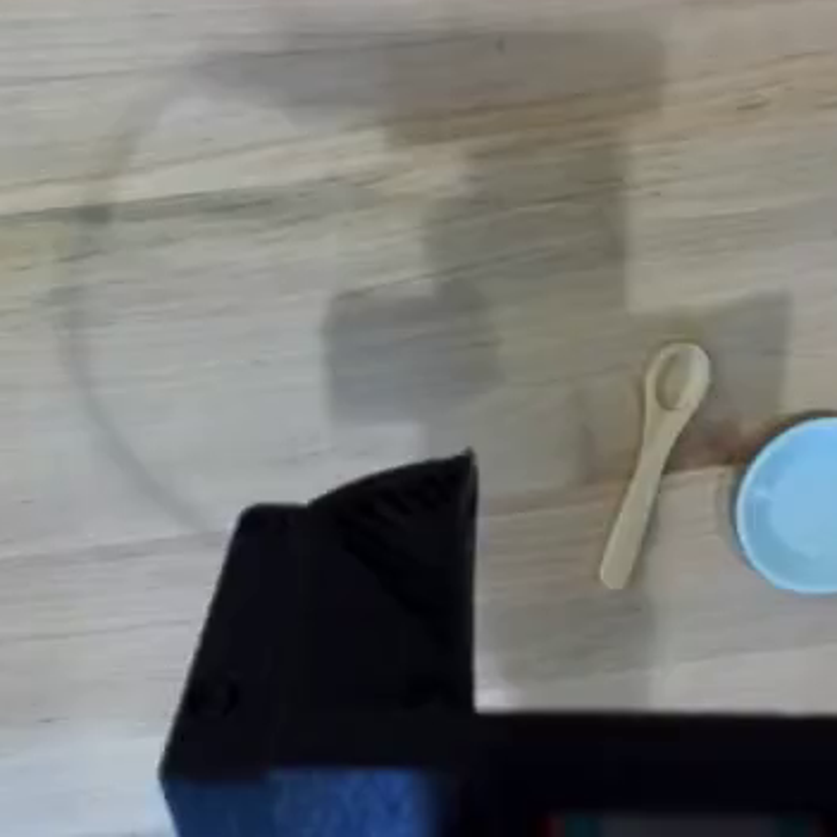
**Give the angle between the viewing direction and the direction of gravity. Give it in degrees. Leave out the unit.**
13

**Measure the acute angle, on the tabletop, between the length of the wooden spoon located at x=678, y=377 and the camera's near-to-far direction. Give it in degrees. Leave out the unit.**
17

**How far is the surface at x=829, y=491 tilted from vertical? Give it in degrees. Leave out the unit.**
87

